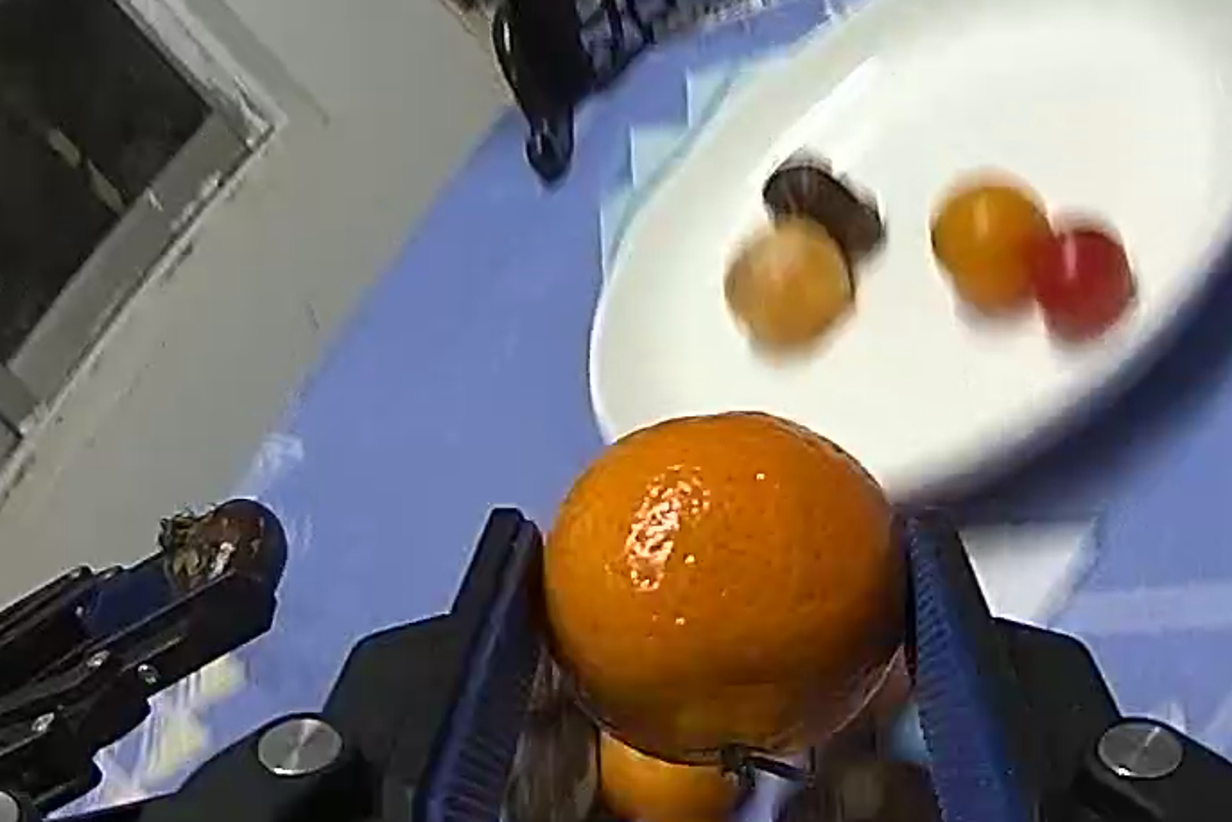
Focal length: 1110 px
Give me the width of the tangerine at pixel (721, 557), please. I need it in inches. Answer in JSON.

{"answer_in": 1.4}

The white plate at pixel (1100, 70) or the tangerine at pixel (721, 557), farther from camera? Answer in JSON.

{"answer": "white plate"}

